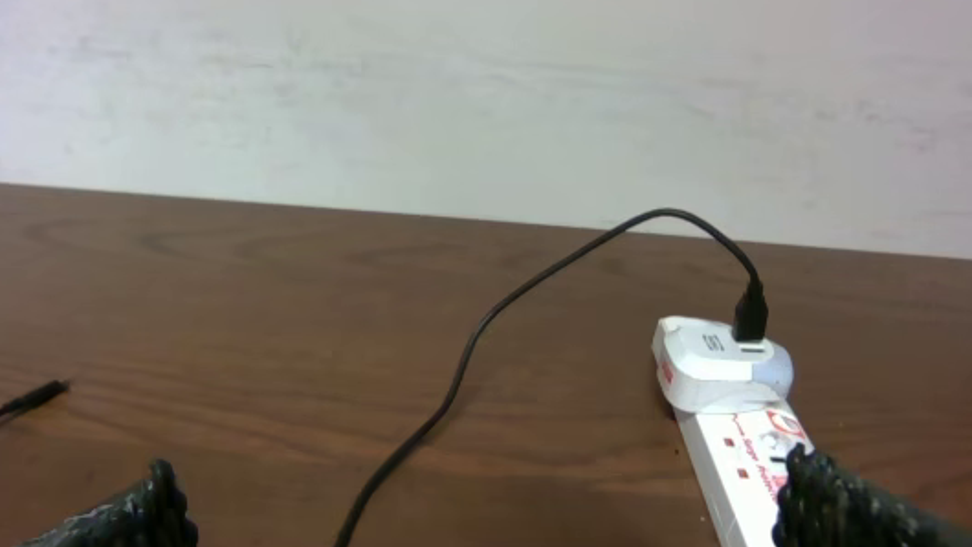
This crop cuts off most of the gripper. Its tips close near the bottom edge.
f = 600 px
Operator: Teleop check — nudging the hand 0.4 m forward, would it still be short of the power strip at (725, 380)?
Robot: no
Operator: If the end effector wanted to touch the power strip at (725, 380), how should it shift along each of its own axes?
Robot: 0.136 m to the right, then 0.100 m down, then 0.207 m forward
